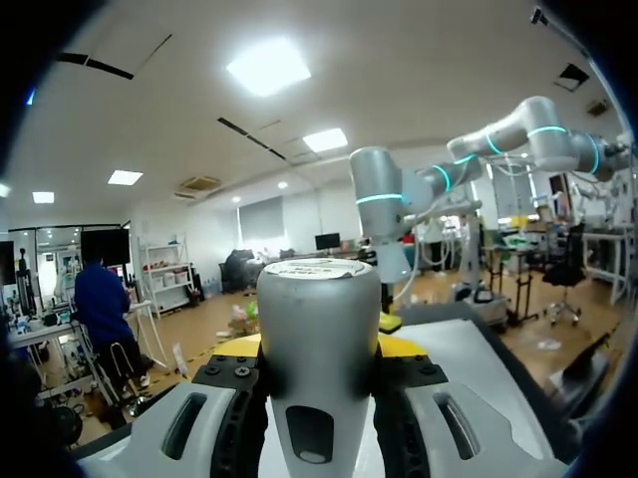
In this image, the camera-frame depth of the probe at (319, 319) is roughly 7 cm.
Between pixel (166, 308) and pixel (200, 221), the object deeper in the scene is pixel (200, 221).
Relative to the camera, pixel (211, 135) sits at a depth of 224 cm.
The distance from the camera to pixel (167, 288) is 348 cm.
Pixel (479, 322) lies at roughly 43 cm from the camera.
